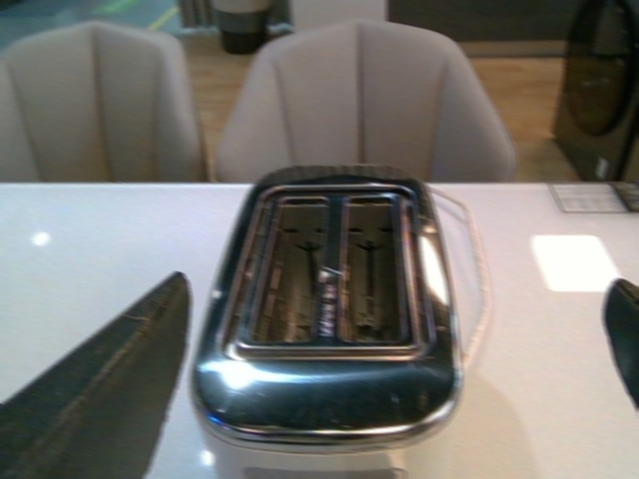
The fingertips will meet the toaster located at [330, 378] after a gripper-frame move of two centimetres left, sixteen centimetres down and ten centimetres forward.
